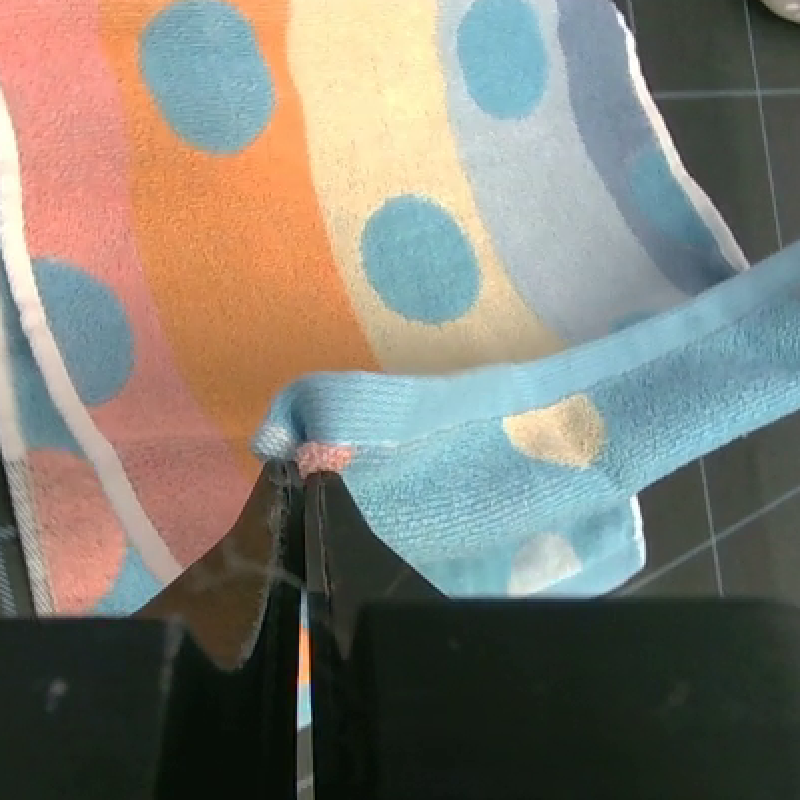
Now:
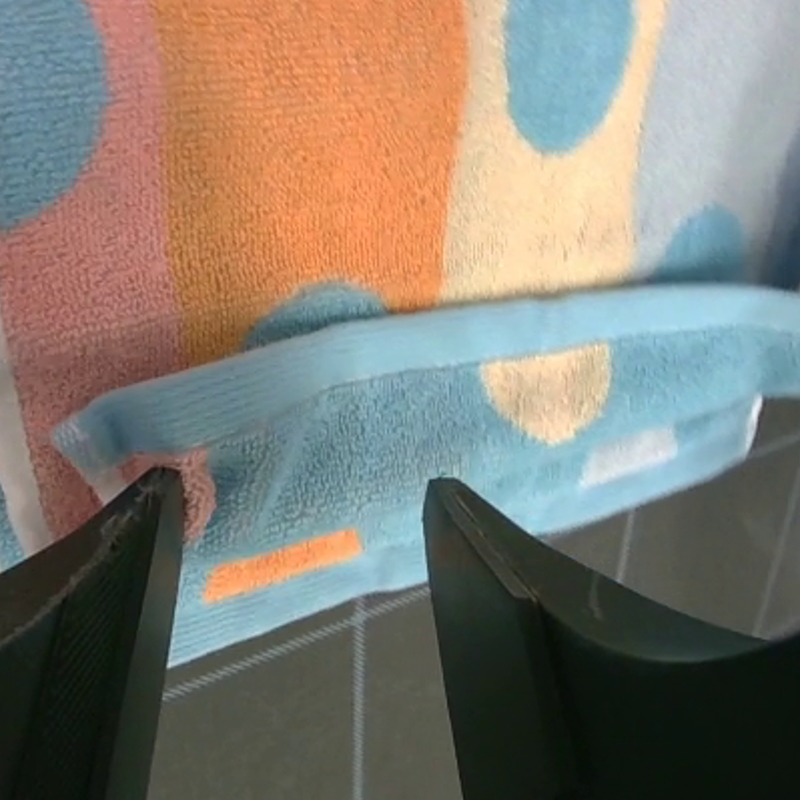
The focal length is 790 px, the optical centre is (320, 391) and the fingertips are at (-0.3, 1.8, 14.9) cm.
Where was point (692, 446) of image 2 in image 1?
[594, 561]
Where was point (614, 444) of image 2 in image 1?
[526, 557]
